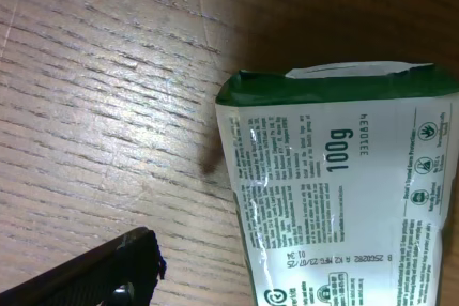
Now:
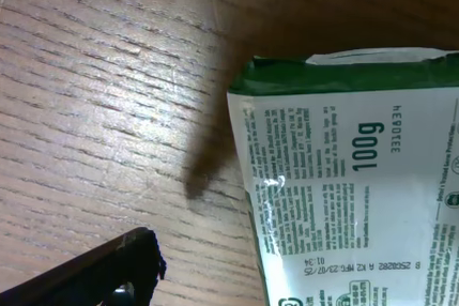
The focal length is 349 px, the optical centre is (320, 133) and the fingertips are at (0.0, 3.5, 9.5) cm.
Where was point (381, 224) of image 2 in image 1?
[355, 219]
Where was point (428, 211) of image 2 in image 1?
[396, 208]
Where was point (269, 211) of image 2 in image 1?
[253, 209]
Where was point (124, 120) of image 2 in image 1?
[122, 128]
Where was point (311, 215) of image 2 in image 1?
[292, 212]
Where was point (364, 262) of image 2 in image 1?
[341, 255]
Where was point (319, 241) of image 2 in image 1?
[299, 235]
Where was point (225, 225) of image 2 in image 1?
[216, 225]
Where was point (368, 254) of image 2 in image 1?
[344, 247]
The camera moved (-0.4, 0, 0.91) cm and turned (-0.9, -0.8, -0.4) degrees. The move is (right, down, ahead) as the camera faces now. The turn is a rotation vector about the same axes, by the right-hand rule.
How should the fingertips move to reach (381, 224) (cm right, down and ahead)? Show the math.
Match in image 1: (355, 219)
Lens distortion: small
Without the rotation = (355, 219) rotated by (0.9, 0.8, 0.4) degrees = (359, 214)
Shift in x = 359 - 381 = -22 px
Pixels from centre = 359 - 320 = 39 px
Depth = (focal length * move right - pixels from centre * move ahead) / shift = (349 * (-0.4) - 39 * 0.91) / (-22) = (-139.6 - 35.49) / (-22) = -175.09 / (-22) = 8.0 cm
Right of the camera = (x - centre x) * depth / focal length = (381 - 320) * 8.0 / 349 = 1.4 cm
Down from the camera = (y - centre y) * depth / focal length = (224 - 133) * 8.0 / 349 = 2.1 cm
Offset = (right, down, depth) - fingertips = (1.4, 2.1, 8.0) - (0.0, 3.5, 9.5) = (1.4, -1.4, -1.5) cm
Between the fingers? no
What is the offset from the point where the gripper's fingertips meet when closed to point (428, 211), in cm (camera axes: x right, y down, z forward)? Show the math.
Match in image 1: (396, 208)
Lens distortion: small
Without the rotation = (396, 208) rotated by (0.9, 0.8, 0.4) degrees = (400, 203)
Shift in x = 400 - 428 = -28 px
Pixels from centre = 400 - 320 = 80 px
Depth = (focal length * move right - pixels from centre * move ahead) / shift = (349 * (-0.4) - 80 * 0.91) / (-28) = (-139.6 - 72.8) / (-28) = -212.4 / (-28) = 7.6 cm
Right of the camera = (x - centre x) * depth / focal length = (428 - 320) * 7.6 / 349 = 2.4 cm
Down from the camera = (y - centre y) * depth / focal length = (211 - 133) * 7.6 / 349 = 1.7 cm
Offset = (right, down, depth) - fingertips = (2.4, 1.7, 7.6) - (0.0, 3.5, 9.5) = (2.4, -1.8, -1.9) cm
Between the fingers? no
